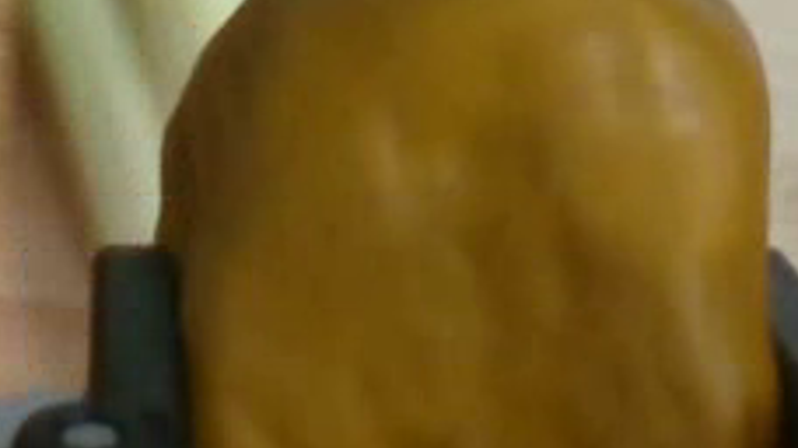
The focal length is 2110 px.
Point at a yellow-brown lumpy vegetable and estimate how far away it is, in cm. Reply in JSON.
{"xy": [474, 274], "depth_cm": 15.0}
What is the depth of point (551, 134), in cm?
14.9
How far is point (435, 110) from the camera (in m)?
0.15
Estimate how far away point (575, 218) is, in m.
0.15
